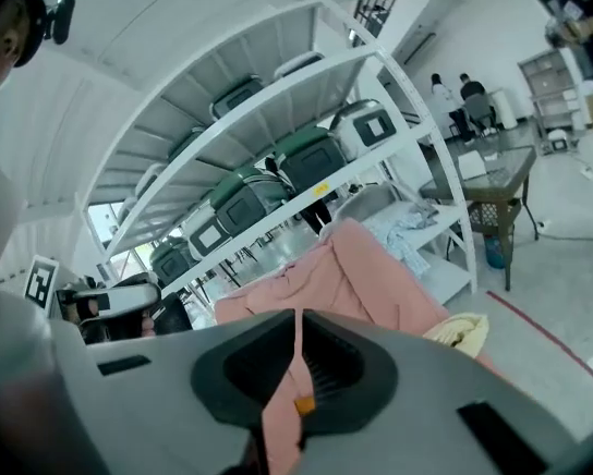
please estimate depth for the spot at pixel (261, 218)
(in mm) 687 mm
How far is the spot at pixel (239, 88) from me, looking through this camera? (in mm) 570 mm
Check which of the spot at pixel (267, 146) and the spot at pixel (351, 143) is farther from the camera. the spot at pixel (267, 146)
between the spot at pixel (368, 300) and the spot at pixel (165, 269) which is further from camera the spot at pixel (165, 269)
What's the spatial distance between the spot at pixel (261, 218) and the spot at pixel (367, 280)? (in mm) 477 mm
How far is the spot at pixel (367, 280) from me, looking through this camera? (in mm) 480 mm
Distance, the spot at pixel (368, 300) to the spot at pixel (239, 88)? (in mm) 1006 mm
